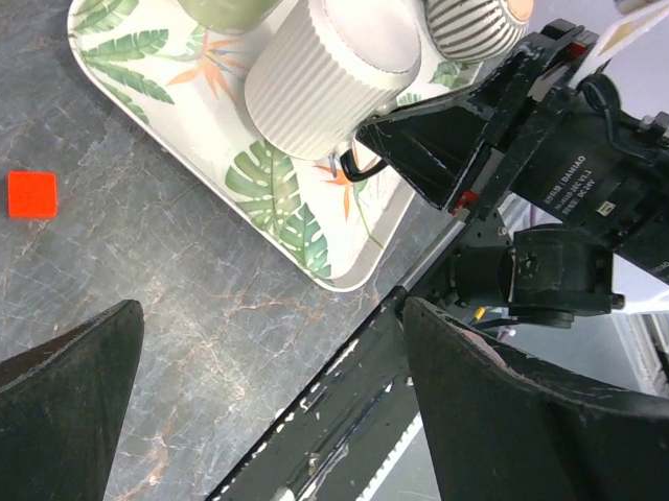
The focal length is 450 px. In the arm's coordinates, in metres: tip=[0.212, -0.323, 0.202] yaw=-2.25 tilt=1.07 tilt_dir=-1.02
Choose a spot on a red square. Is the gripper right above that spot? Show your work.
Red square: pixel (30, 185)
Where the gripper would land: (129, 300)
Gap right in the image ≈ -0.065 m
Gap up in the image ≈ 0.067 m
Image right, in the arm's axes = (cos(yaw), sin(yaw)) = (cos(-2.25), sin(-2.25)) = (-0.628, -0.778)
Image up, in the arm's axes = (-sin(yaw), cos(yaw)) = (0.778, -0.628)
Move = gap right × image right + gap up × image up = -0.065 × (-0.628, -0.778) + 0.067 × (0.778, -0.628) = (0.093, 0.008) m
Goal = tip + move = (0.212, -0.323) + (0.093, 0.008) = (0.305, -0.315) m
Distance to move = √(0.093² + 0.008²) = 0.093 m
Lined up (within 0.02 m)? 0.093 ≥ 0.02, so no
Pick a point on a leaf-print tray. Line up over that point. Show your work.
Leaf-print tray: pixel (166, 67)
Where the gripper would land: (129, 300)
Gap right in the image ≈ 0.019 m
Gap up in the image ≈ 0.169 m
Image right, in the arm's axes = (cos(yaw), sin(yaw)) = (cos(-2.25), sin(-2.25)) = (-0.628, -0.778)
Image up, in the arm's axes = (-sin(yaw), cos(yaw)) = (0.778, -0.628)
Move = gap right × image right + gap up × image up = 0.019 × (-0.628, -0.778) + 0.169 × (0.778, -0.628) = (0.120, -0.121) m
Goal = tip + move = (0.212, -0.323) + (0.120, -0.121) = (0.332, -0.444) m
Distance to move = √(0.120² + (-0.121)²) = 0.170 m
Lined up before the move (within 0.02 m)? 0.170 ≥ 0.02, so no
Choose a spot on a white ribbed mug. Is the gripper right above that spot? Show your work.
White ribbed mug: pixel (336, 67)
Where the gripper would land: (129, 300)
Gap right in the image ≈ 0.080 m
Gap up in the image ≈ 0.132 m
Image right, in the arm's axes = (cos(yaw), sin(yaw)) = (cos(-2.25), sin(-2.25)) = (-0.628, -0.778)
Image up, in the arm's axes = (-sin(yaw), cos(yaw)) = (0.778, -0.628)
Move = gap right × image right + gap up × image up = 0.080 × (-0.628, -0.778) + 0.132 × (0.778, -0.628) = (0.052, -0.145) m
Goal = tip + move = (0.212, -0.323) + (0.052, -0.145) = (0.264, -0.468) m
Distance to move = √(0.052² + (-0.145)²) = 0.154 m
Lined up (within 0.02 m)? 0.154 ≥ 0.02, so no
